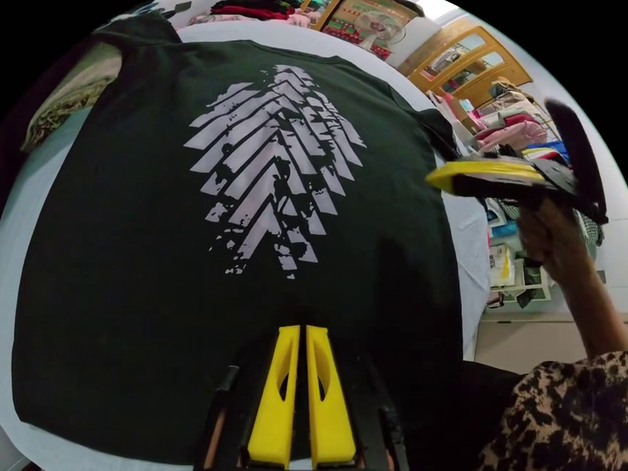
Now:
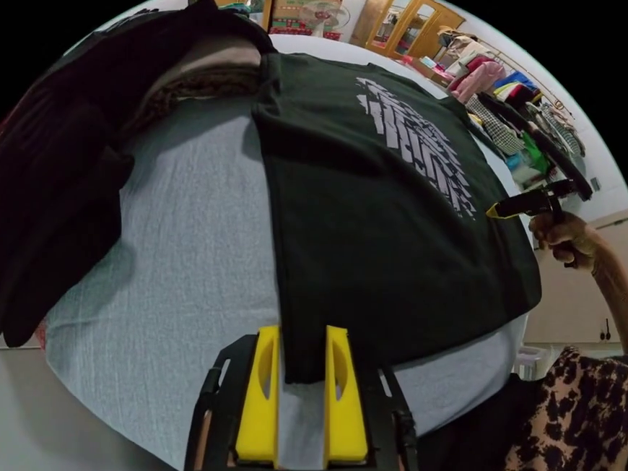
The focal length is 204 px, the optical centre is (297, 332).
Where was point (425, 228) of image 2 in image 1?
[143, 287]
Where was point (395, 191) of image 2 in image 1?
[130, 229]
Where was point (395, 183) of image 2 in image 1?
[141, 214]
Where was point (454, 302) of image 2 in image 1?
[155, 402]
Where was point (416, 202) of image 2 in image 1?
[153, 243]
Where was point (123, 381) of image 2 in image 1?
out of view
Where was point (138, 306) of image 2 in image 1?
out of view
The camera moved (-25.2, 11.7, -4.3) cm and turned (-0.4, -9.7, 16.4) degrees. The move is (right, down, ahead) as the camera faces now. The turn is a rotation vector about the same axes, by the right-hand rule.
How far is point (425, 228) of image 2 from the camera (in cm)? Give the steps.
Match in image 1: (143, 287)
Lens distortion: too large to triangulate
Depth by eye ≈ 19.2 cm
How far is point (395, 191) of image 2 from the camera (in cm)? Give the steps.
Match in image 1: (130, 229)
Lens distortion: too large to triangulate
Depth by eye ≈ 18.9 cm
